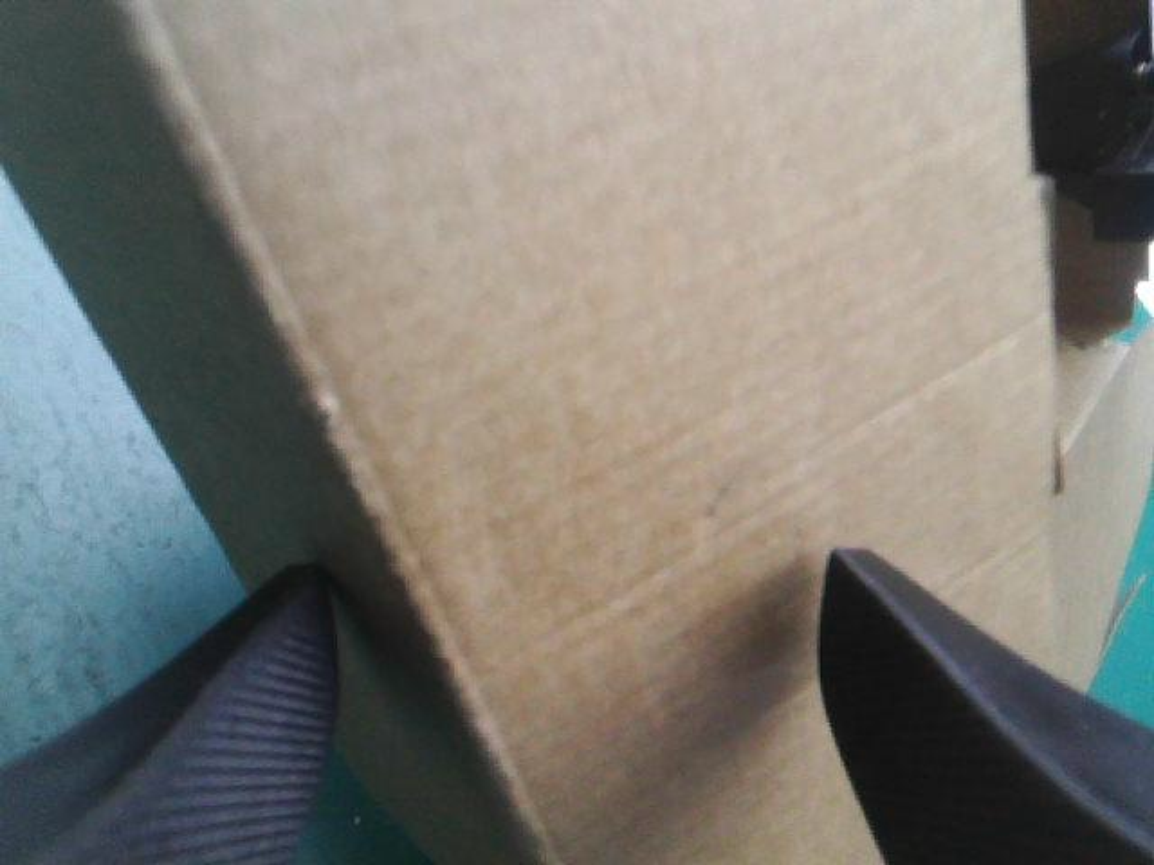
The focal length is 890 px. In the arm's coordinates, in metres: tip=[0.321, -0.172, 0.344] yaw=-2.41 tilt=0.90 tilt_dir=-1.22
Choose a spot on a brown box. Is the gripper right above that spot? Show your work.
Brown box: pixel (631, 325)
Spot straight below the gripper: (582, 622)
Error right in the image ≈ -0.009 m (measured parallel to the ground, though from here the point appears right of the landing spot)
Error up in the image ≈ 0.026 m
Image right, in the arm's axes = (cos(yaw), sin(yaw)) = (cos(-2.41), sin(-2.41)) = (-0.744, -0.668)
Image up, in the arm's axes = (-sin(yaw), cos(yaw)) = (0.668, -0.744)
Move = error right × image right + error up × image up = -0.009 × (-0.744, -0.668) + 0.026 × (0.668, -0.744) = (0.024, -0.013) m
New position = tip + move = (0.321, -0.172) + (0.024, -0.013) = (0.345, -0.185) m
Length of the move = √(0.024² + (-0.013)²) = 0.027 m
Lined up (within 0.02 m)? 0.027 ≥ 0.02, so no
